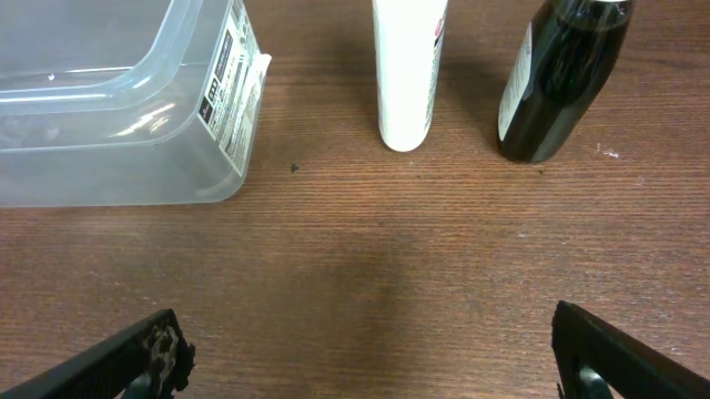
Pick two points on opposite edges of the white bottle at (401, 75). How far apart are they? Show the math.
Actual size: about 2.7 cm
Edges: (376, 75), (437, 75)
Size in pixels = 437 - 376 = 61 px
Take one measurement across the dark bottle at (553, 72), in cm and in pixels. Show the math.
Actual size: about 3.7 cm
Edges: (516, 58), (600, 90)
Size in pixels = sqrt((600 - 516)^2 + (90 - 58)^2) = 90 px
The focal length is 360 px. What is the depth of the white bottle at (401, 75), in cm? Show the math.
Depth = focal length * actual size / size in pixels = 360 * 2.7 / 61 = 15.9 cm
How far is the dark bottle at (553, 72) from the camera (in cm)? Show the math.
Depth = focal length * actual size / size in pixels = 360 * 3.7 / 90 = 14.8 cm
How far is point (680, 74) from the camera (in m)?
0.213
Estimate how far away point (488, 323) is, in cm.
16.5
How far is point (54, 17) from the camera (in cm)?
23.5
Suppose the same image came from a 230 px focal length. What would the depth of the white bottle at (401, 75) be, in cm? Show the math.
Depth = focal length * actual size / size in pixels = 230 * 2.7 / 61 = 10.2 cm
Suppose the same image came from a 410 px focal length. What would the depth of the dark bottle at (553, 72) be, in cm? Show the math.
Depth = focal length * actual size / size in pixels = 410 * 3.7 / 90 = 16.9 cm
